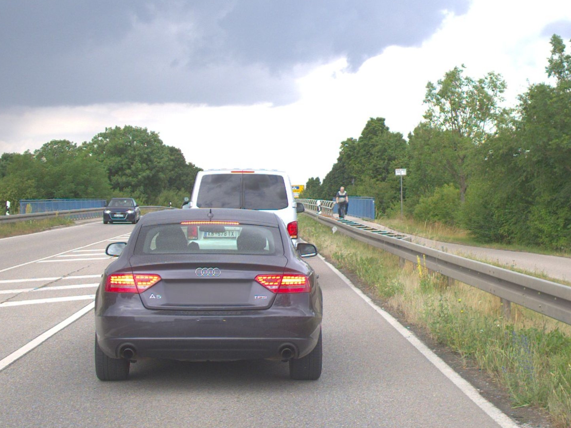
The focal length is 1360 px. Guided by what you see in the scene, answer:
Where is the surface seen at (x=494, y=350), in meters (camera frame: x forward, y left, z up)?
(11.69, -1.80, -1.16)

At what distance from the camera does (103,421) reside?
365 inches

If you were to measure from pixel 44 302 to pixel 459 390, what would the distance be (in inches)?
380

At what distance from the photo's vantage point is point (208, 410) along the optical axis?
970 cm

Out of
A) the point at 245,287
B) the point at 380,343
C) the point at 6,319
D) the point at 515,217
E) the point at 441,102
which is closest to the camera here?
the point at 245,287

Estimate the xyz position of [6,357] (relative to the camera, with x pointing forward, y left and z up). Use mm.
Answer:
(12709, 2600, -1330)

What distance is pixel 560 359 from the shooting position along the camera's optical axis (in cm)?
1147

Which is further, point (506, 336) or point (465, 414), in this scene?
point (506, 336)

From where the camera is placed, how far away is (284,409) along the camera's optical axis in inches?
387

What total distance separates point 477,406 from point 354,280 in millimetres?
14820

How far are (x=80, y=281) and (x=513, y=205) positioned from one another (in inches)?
858

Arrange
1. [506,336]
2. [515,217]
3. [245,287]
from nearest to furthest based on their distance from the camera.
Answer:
1. [245,287]
2. [506,336]
3. [515,217]

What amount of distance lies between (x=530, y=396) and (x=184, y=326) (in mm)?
2565

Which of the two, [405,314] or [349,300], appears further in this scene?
[349,300]

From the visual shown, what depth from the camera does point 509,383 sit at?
35.0 ft

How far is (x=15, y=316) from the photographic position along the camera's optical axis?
1704 centimetres

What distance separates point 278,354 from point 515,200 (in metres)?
33.9

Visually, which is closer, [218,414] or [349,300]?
[218,414]

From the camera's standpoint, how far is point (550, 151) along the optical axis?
38093mm

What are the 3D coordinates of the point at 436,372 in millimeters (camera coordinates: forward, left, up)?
(11788, -1308, -1361)

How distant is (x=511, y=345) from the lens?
11739mm

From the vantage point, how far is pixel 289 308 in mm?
10210

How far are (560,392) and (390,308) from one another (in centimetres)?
894
